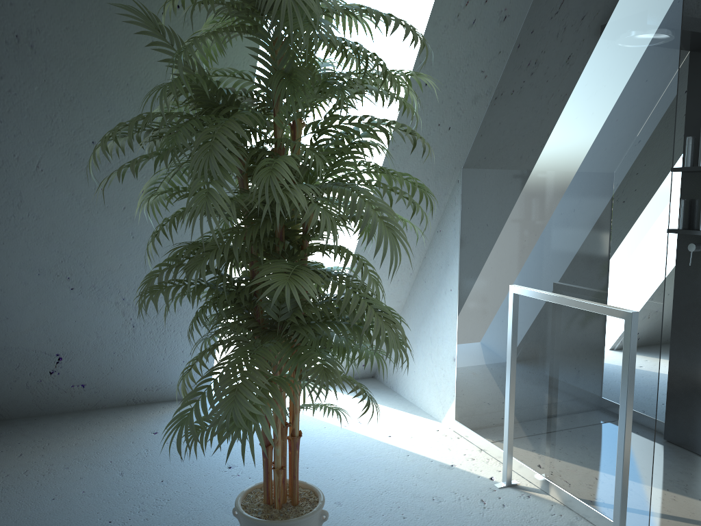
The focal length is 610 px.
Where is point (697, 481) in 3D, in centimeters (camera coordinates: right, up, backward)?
(151, -95, -265)

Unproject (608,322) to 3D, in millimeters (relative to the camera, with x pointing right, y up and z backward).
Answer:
(929, -213, -2188)

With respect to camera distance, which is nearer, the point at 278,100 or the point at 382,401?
the point at 278,100

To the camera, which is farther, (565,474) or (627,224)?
(565,474)

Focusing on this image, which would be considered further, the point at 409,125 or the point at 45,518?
the point at 409,125

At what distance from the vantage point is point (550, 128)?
2432 mm

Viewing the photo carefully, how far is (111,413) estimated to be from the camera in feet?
11.2

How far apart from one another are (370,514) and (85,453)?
4.69 feet

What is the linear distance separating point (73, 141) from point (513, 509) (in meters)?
2.23

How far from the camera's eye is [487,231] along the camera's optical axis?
286 cm

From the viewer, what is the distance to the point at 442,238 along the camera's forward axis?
3.23 m

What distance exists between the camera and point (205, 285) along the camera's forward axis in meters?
1.70

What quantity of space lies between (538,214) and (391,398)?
164cm

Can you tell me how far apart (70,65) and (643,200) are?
79.8 inches

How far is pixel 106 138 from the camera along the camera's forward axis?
1.67m

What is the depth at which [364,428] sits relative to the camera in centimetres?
321

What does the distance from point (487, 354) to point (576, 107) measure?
1195 millimetres

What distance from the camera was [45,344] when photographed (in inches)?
118

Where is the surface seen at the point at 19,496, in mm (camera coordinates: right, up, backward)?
(-1343, -946, -2463)

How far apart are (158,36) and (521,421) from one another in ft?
6.86

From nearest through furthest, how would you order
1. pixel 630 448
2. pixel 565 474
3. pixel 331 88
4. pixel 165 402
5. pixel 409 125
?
pixel 331 88 → pixel 630 448 → pixel 565 474 → pixel 409 125 → pixel 165 402

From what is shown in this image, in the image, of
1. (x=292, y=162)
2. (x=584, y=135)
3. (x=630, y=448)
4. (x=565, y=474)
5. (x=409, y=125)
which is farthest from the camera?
(x=409, y=125)

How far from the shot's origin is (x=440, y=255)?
10.7ft
